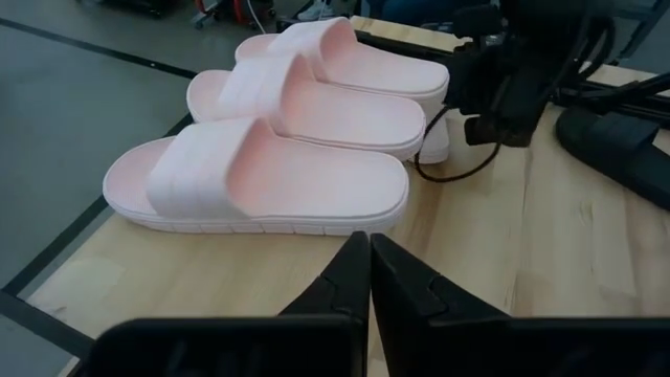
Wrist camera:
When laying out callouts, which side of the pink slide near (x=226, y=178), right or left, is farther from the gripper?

Left.

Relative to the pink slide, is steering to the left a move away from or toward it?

Toward.

